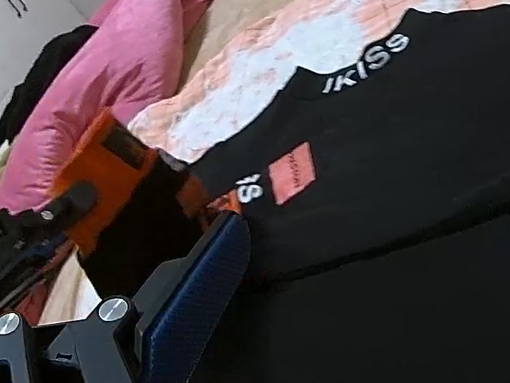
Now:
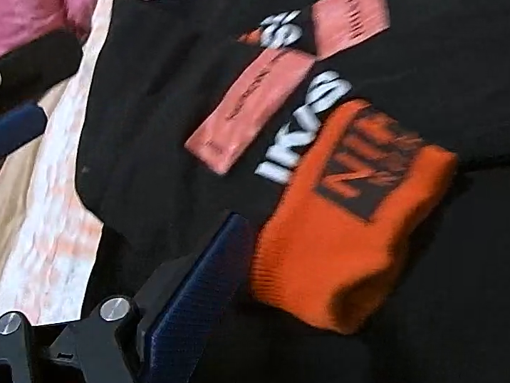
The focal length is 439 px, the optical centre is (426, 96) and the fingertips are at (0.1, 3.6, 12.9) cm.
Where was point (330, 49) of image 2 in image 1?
[283, 197]
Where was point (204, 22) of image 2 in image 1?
[199, 187]
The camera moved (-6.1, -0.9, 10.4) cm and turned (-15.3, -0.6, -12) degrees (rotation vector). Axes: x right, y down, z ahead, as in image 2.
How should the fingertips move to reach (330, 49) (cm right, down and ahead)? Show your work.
In image 1: (283, 197)
Lens distortion: too large to triangulate
Estimated depth ≈ 22.7 cm
Right of the camera ≈ -5.1 cm
Down from the camera ≈ -2.5 cm
Offset = (right, down, depth) − fingertips = (-5.1, -2.5, 22.7) − (0.1, 3.6, 12.9) = (-5.2, -6.1, 9.8) cm
Between the fingers? no
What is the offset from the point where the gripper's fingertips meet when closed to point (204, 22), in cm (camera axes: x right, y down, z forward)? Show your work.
In image 1: (199, 187)
Lens distortion: too large to triangulate
Estimated depth ≈ 28.1 cm
Right of the camera ≈ -15.8 cm
Down from the camera ≈ -5.2 cm
Offset = (right, down, depth) − fingertips = (-15.8, -5.2, 28.1) − (0.1, 3.6, 12.9) = (-15.9, -8.8, 15.2) cm
Between the fingers? no
